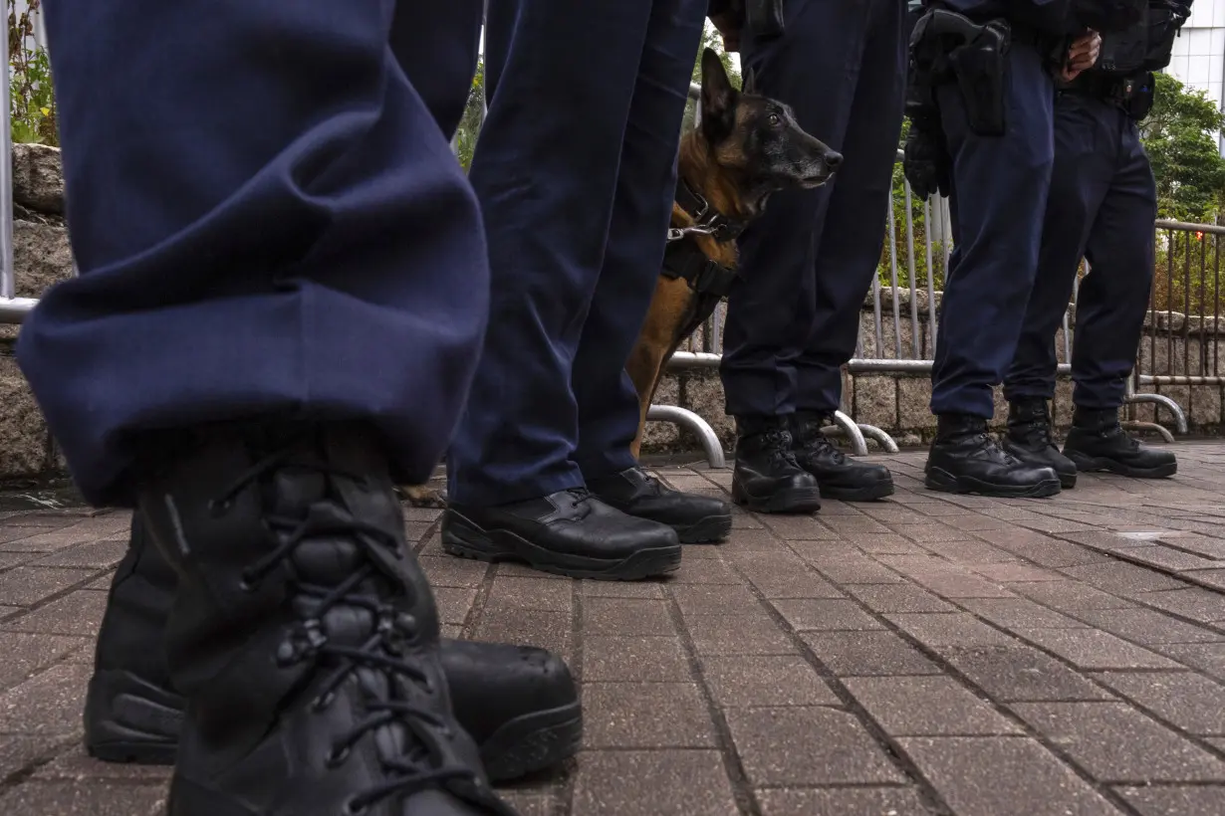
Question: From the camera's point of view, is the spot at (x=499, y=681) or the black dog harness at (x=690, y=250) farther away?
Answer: The black dog harness at (x=690, y=250).

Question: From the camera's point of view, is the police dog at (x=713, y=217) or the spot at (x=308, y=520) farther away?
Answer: The police dog at (x=713, y=217).

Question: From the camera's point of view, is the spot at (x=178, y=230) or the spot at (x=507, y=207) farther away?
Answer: The spot at (x=507, y=207).

